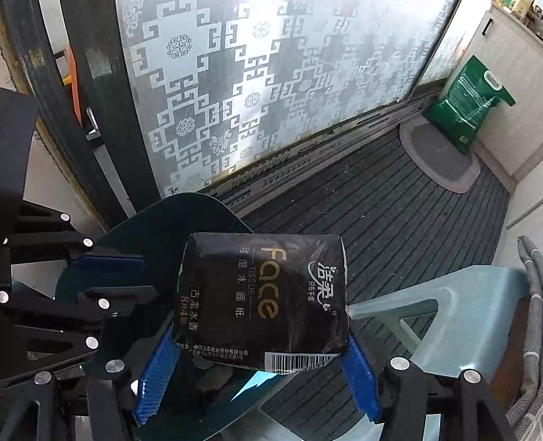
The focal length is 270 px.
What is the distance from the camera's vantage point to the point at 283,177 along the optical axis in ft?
2.005

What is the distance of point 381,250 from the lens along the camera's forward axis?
2.070 feet

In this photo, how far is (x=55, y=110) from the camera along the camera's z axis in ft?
0.513

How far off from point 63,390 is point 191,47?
0.302m

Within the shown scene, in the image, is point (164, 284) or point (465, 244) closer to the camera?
point (164, 284)

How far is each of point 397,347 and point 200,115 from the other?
60.3 cm

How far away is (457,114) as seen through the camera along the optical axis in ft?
2.912

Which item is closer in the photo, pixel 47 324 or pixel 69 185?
pixel 47 324

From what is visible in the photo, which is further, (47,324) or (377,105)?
(377,105)

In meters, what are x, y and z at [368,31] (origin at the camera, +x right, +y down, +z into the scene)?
(0.189, -0.363, 0.390)

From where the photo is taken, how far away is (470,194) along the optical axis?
32.78 inches

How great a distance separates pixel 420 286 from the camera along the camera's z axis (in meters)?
0.255

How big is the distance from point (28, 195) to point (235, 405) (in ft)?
0.954

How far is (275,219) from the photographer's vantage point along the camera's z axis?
62.4cm

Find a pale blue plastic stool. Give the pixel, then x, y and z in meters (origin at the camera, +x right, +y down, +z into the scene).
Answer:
(431,309), at (0.158, 0.083, 0.216)

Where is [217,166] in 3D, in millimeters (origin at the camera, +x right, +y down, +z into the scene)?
(-92, -93, 446)

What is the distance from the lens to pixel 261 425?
0.704ft

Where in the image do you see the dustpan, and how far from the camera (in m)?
[166, 227], 0.305 m

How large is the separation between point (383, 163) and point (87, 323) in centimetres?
85.6
